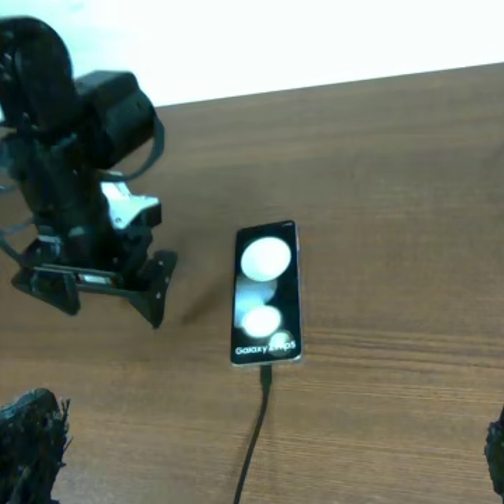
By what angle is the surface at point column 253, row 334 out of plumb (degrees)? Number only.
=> 89
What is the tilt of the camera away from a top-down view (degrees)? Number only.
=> 40
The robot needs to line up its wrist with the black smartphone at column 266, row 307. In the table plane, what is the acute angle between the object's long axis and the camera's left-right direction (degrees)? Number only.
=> 89
